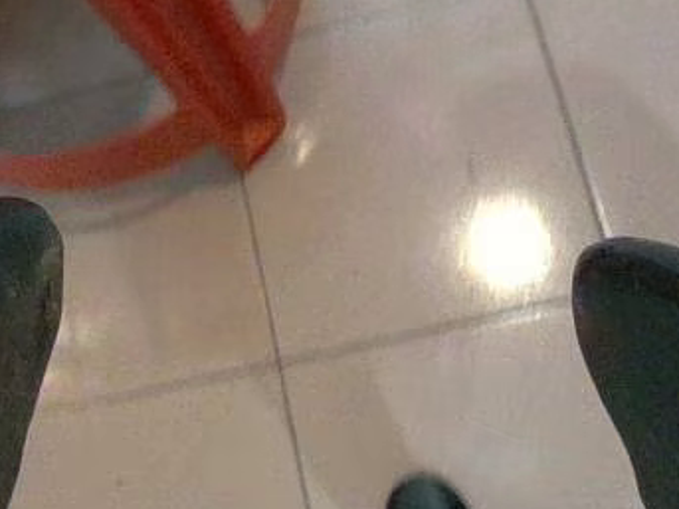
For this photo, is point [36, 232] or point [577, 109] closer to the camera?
point [36, 232]
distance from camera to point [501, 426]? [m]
0.677
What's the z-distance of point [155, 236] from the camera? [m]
0.720
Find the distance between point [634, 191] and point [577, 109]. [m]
0.084
